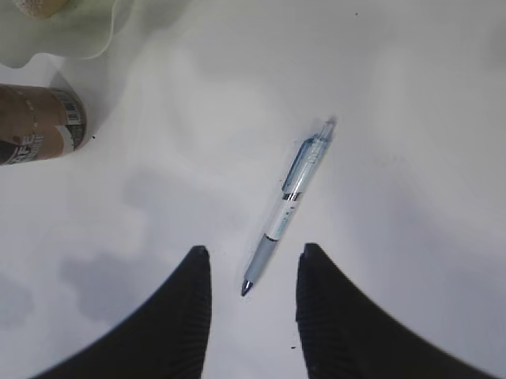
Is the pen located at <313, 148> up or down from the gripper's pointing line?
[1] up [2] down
[2]
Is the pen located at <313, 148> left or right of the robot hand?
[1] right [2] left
[1]
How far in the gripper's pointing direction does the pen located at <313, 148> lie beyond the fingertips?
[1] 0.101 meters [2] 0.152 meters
[2]
